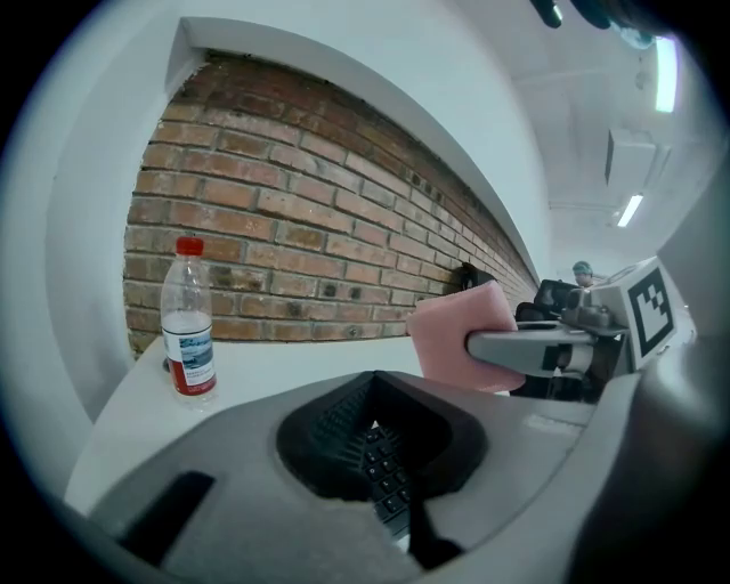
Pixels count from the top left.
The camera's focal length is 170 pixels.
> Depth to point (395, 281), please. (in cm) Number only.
56.2
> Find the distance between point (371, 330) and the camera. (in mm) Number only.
552
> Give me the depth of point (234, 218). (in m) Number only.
0.291
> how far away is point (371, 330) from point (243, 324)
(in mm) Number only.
368
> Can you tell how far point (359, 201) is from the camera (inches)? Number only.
17.2
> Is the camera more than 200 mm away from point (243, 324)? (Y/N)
Y
